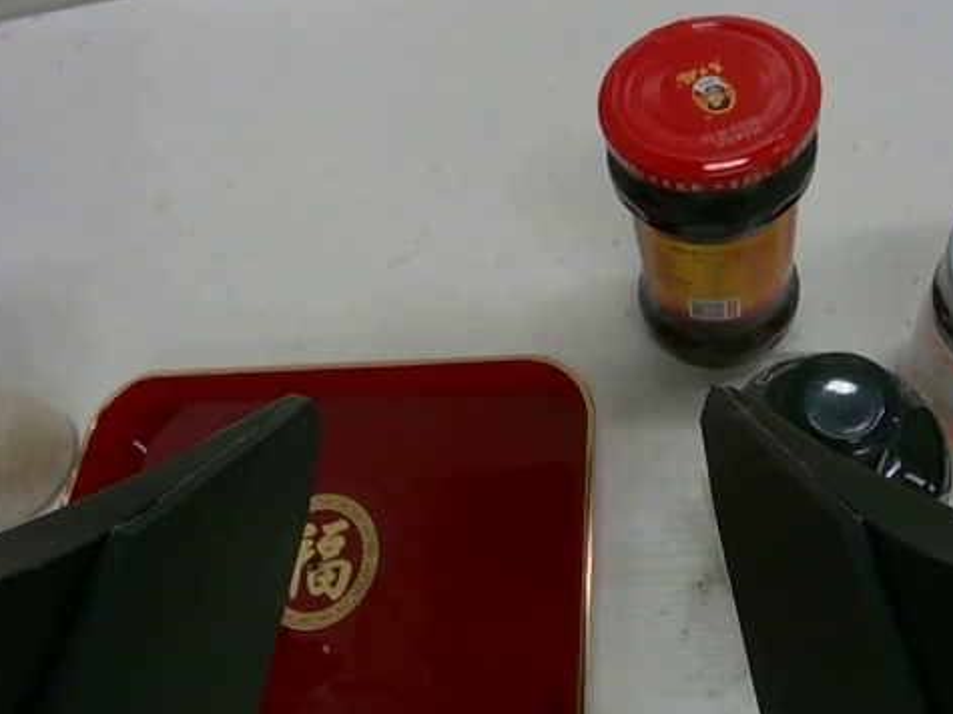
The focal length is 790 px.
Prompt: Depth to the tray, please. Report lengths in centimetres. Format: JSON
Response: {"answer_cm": 30.0}

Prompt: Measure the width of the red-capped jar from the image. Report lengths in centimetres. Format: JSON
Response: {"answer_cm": 5.7}

